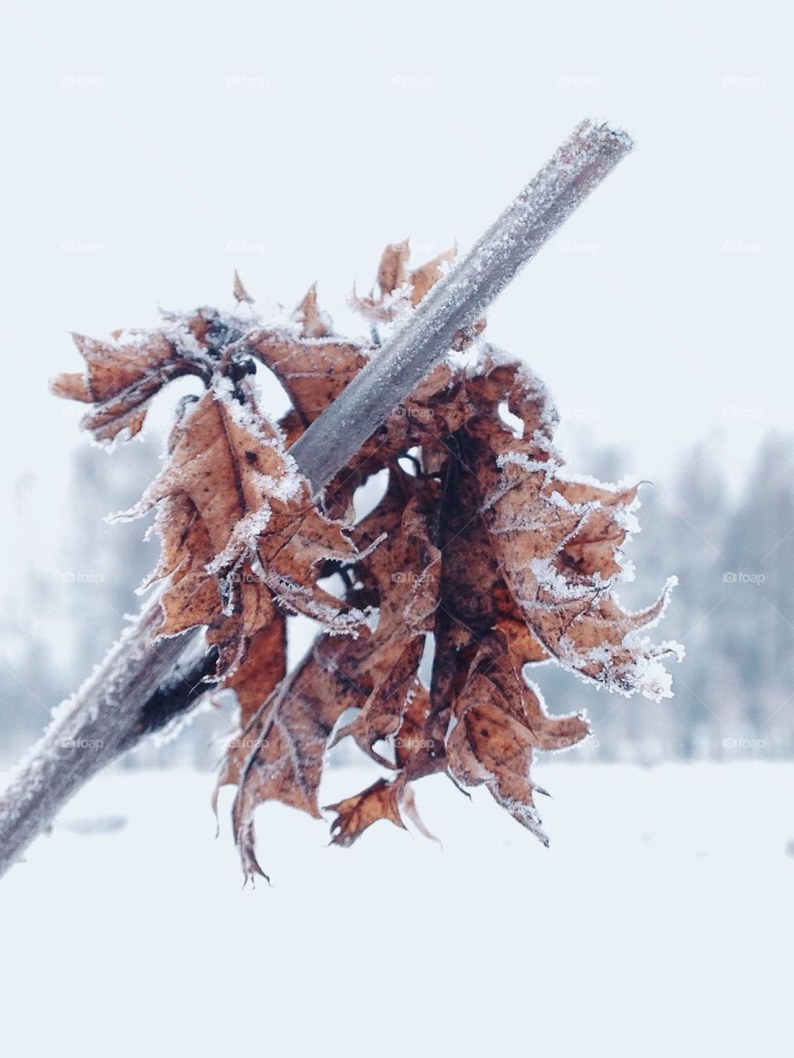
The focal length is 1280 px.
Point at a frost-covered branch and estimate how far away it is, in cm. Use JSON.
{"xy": [459, 299], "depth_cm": 31.8}
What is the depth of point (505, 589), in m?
0.341
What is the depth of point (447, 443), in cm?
34.8
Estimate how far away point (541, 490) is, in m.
0.332
